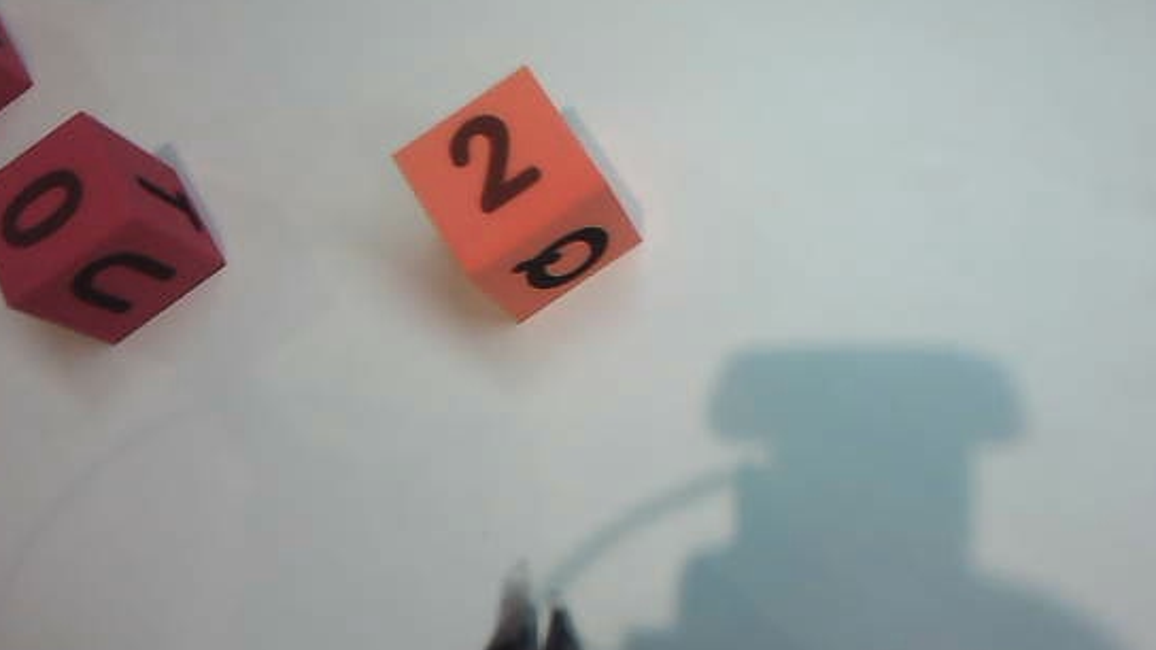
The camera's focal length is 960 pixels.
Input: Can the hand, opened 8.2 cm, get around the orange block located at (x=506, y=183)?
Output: yes
